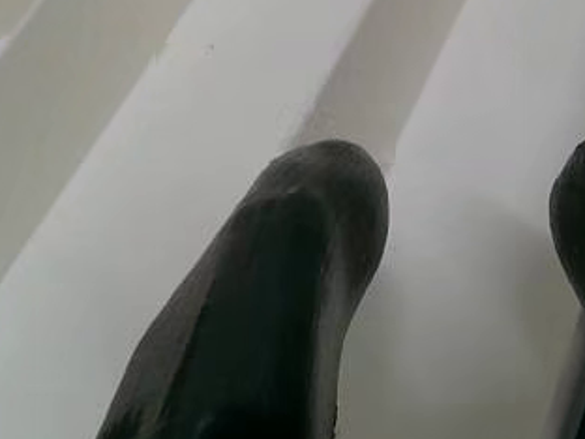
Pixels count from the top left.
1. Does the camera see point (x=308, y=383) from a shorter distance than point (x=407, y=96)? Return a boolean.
True
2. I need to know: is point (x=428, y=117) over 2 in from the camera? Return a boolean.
True
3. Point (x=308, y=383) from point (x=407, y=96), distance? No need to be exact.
4 in.
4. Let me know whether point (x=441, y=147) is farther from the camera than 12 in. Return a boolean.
False
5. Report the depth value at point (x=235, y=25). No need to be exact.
7 in.
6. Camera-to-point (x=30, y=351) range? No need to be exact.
6 in.
